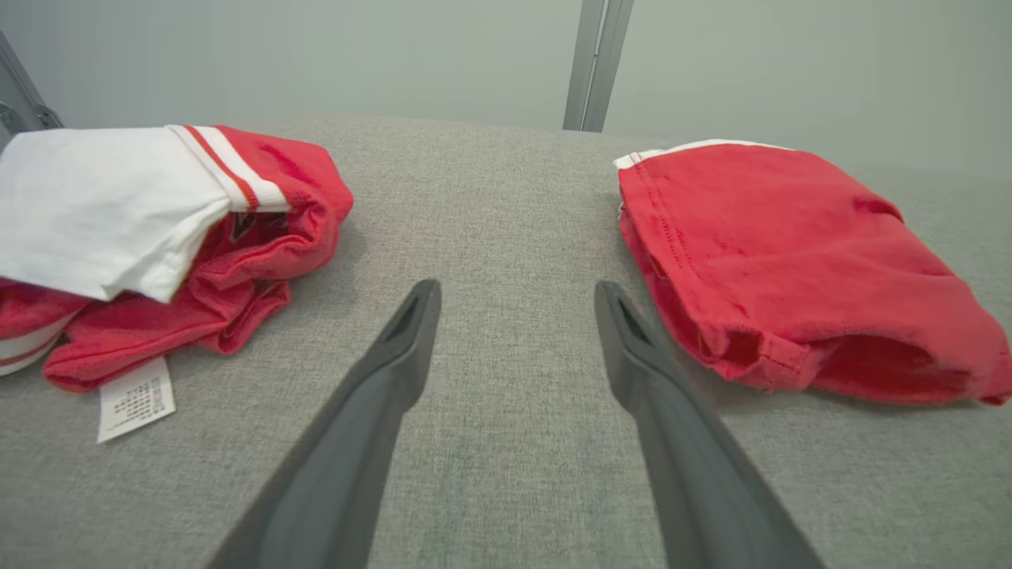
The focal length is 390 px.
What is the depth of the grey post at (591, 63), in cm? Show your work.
True span ≈ 7.3 cm
Opposite edges: (572, 60), (617, 68)
Span in pixels = √((617 - 572)² + (68 - 60)²) = 46 px
Distance = focal length · true span / span in pixels = 390 · 7.3 / 46 = 61.9 cm
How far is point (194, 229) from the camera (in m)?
0.138
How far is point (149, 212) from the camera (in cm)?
14.0
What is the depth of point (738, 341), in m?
0.143
